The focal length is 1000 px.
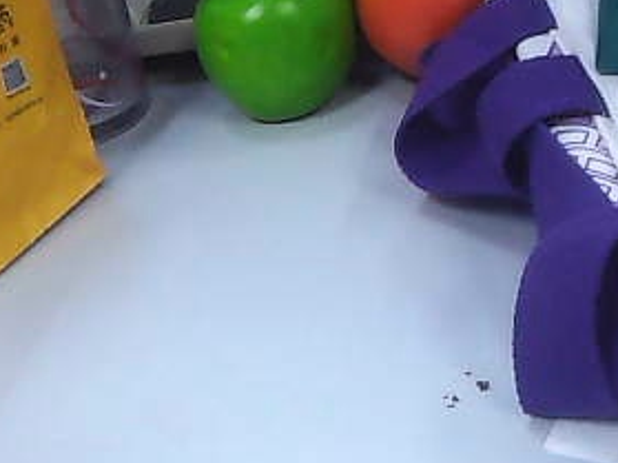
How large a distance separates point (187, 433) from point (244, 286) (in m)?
0.082

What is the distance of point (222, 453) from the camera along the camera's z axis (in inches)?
12.50

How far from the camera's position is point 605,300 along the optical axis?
0.279 m

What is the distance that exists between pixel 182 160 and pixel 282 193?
0.073m

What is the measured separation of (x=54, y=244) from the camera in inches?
17.99

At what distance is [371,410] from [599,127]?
116mm

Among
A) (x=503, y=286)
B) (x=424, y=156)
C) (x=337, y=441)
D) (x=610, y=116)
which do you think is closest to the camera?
(x=337, y=441)

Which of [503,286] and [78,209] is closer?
[503,286]

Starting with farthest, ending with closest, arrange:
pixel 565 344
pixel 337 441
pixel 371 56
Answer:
1. pixel 371 56
2. pixel 337 441
3. pixel 565 344

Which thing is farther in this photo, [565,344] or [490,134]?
[490,134]

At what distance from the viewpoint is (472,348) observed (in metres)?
0.338

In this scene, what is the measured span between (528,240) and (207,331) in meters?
0.125

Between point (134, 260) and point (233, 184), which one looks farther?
point (233, 184)

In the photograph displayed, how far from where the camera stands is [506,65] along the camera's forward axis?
385 mm

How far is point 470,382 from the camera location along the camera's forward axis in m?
0.325

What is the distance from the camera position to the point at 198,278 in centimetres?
40.9

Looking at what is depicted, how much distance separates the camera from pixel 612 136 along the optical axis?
32.9cm

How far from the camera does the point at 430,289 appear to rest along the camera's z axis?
1.216 ft

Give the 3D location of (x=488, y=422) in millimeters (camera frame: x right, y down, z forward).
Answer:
(55, 58, 308)

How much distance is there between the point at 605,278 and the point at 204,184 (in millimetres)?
239

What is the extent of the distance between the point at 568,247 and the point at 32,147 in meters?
0.261

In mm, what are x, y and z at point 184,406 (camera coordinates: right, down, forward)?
(-43, 60, 341)

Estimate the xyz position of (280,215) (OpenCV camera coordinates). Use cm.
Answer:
(-1.3, -0.7, 43.8)
